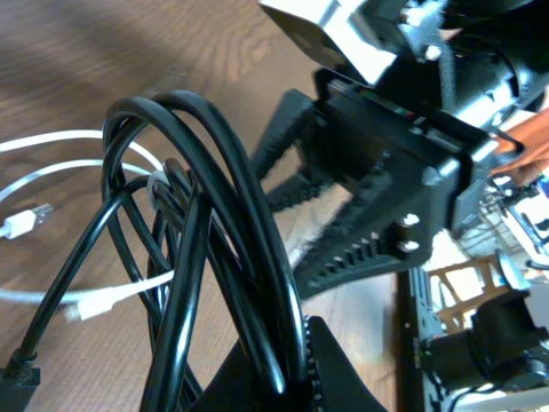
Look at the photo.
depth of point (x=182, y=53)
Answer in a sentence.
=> The depth is 0.442 metres.
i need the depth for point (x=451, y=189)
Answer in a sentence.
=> It's about 0.148 metres away.
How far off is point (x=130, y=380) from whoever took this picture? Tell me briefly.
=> Around 0.224 metres.
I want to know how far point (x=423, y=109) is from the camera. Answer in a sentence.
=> It's roughly 0.156 metres from the lens.
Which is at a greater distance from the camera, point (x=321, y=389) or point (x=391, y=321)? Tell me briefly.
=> Point (x=391, y=321), I'd say.
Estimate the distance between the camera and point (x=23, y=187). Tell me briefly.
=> Estimated at 0.233 metres.
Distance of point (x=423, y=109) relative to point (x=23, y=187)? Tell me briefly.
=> Around 0.234 metres, point to point.
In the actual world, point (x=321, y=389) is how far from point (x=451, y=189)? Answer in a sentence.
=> It comes to 0.113 metres.
